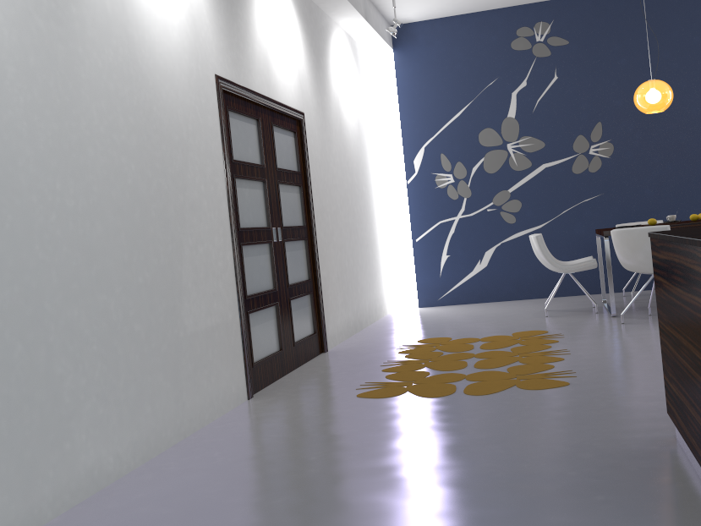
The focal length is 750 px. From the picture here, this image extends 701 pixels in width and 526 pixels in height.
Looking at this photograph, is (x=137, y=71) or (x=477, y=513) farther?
(x=137, y=71)

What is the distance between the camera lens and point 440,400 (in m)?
4.20

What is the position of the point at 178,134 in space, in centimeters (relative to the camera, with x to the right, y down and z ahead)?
(-95, -72, 418)

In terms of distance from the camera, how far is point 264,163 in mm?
5456

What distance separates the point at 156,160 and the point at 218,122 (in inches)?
34.4

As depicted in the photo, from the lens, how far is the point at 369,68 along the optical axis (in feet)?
30.1

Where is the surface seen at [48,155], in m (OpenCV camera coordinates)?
(-1.22, -0.44, 3.08)

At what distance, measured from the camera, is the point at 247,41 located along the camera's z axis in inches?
208

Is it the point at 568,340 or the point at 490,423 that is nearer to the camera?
the point at 490,423

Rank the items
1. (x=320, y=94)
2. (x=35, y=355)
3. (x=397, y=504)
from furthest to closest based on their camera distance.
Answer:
(x=320, y=94) > (x=35, y=355) > (x=397, y=504)

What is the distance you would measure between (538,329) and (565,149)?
308 cm

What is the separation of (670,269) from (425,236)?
6.55 m

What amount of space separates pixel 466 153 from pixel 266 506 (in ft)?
22.3

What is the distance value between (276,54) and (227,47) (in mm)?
999

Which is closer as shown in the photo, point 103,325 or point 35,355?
point 35,355

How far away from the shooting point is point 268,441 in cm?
372

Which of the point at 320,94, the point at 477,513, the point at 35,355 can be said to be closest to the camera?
the point at 477,513

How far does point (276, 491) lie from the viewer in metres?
2.96

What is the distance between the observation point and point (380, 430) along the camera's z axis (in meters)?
3.71

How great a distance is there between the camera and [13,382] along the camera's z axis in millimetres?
2785

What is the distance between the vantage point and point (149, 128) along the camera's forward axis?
3.87m

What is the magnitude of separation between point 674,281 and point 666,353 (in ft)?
1.59

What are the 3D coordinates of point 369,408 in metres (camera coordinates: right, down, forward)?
(0.10, 0.81, 4.18)
